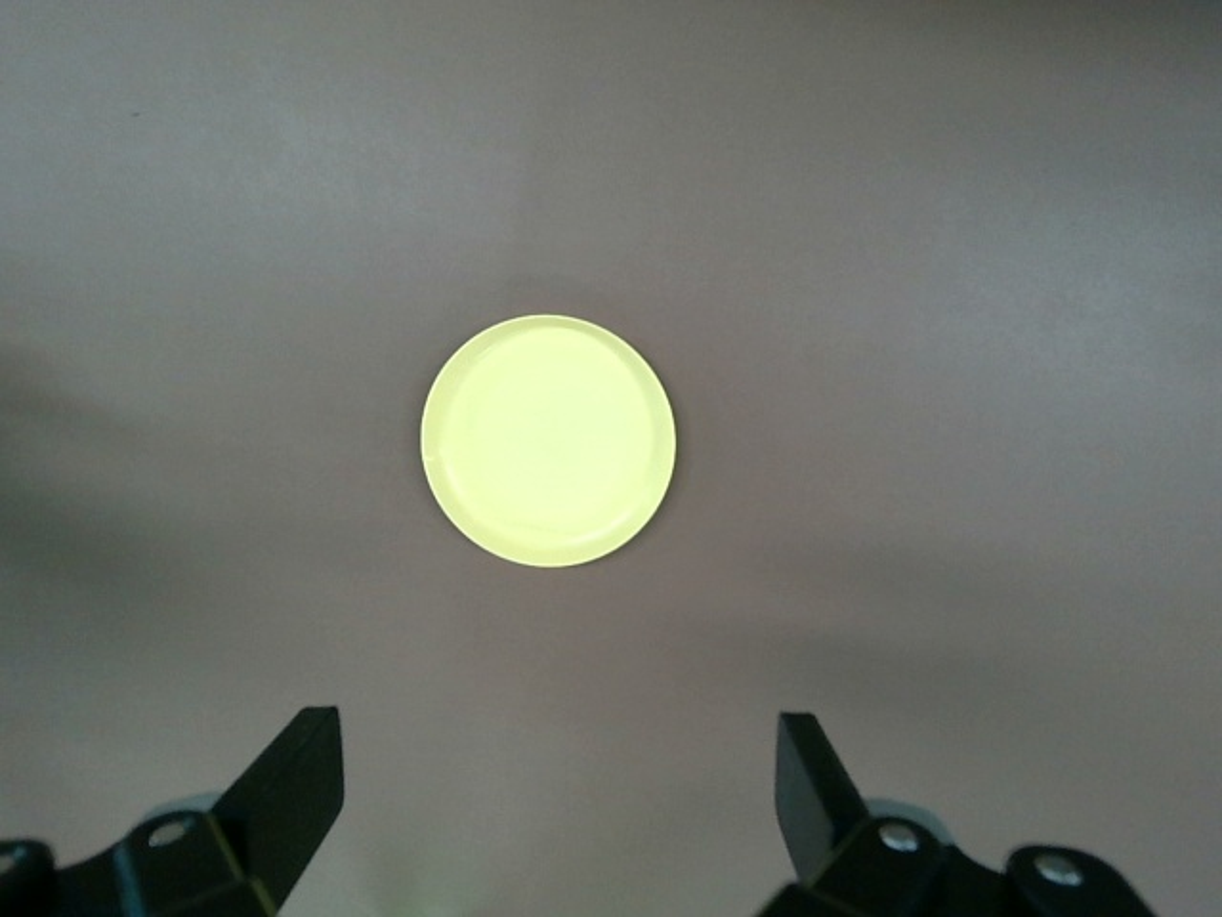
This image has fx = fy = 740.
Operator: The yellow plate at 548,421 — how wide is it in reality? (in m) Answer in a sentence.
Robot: Width-wise, the yellow plate at 548,421 comes in at 0.19 metres.
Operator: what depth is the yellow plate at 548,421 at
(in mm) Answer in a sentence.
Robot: The z-distance from the camera to the yellow plate at 548,421 is 547 millimetres.
